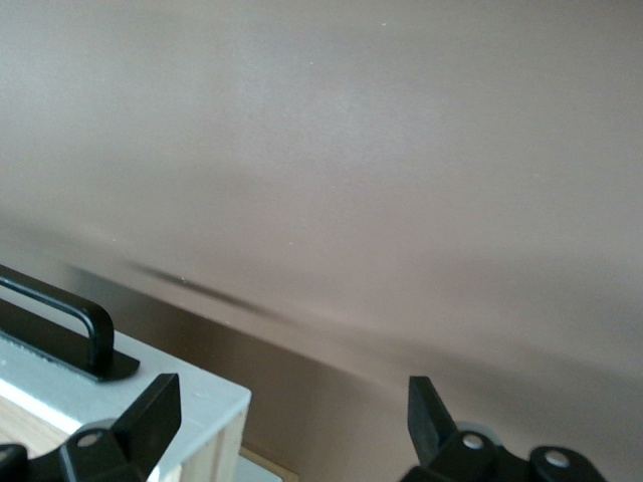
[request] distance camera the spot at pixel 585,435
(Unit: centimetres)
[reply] Around 27.6cm.
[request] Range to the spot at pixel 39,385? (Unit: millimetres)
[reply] Close to 208mm.
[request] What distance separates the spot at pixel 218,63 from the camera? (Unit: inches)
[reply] 13.4in, roughly.
